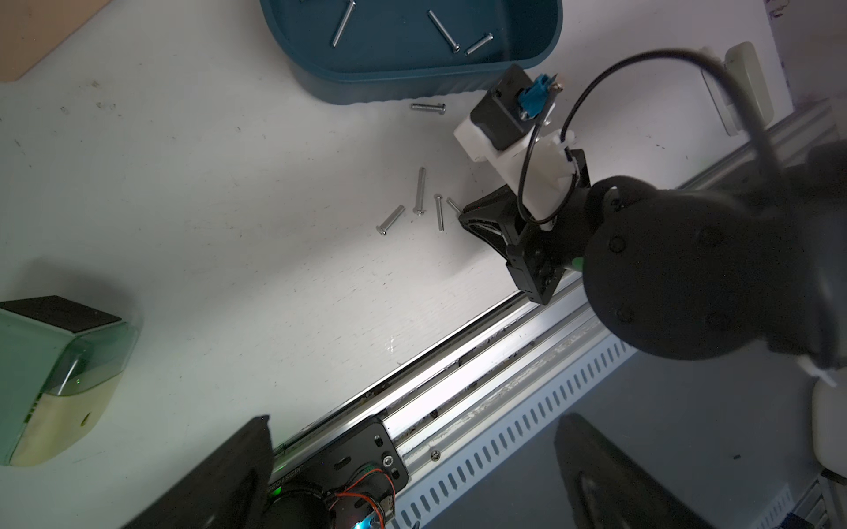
Q: I need to know whether the short screw seen at (x=421, y=107) is less than 7.2 inches from the hand's fingertips. True or false?
A: false
Q: Advance the TCP 1.2 inches along its approach direction: would it remain short of the small green pencil sharpener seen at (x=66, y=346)? True or false?
A: true
Q: How far must the arm move sideways so the gripper is aligned with the small green pencil sharpener? No need to be exact.
A: About 8 inches left, I think.
